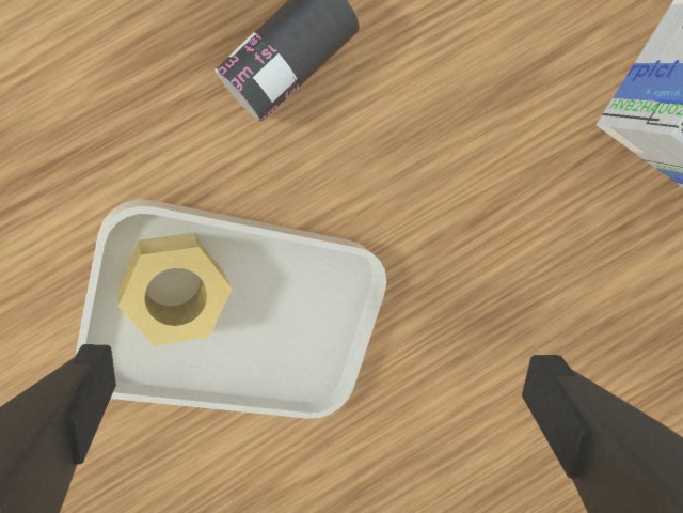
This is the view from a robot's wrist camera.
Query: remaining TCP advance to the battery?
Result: about 90 millimeters
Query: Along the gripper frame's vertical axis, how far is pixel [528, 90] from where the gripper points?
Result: 50 millimeters up
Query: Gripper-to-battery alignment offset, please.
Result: 9 millimeters left and 71 millimeters up
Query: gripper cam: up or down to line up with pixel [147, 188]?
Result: up
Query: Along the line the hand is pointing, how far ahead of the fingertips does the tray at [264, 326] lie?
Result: about 98 millimeters
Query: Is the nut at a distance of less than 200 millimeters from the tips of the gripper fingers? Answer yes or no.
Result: yes
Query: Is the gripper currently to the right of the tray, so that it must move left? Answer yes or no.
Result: yes
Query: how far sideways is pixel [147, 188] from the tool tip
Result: 65 millimeters left
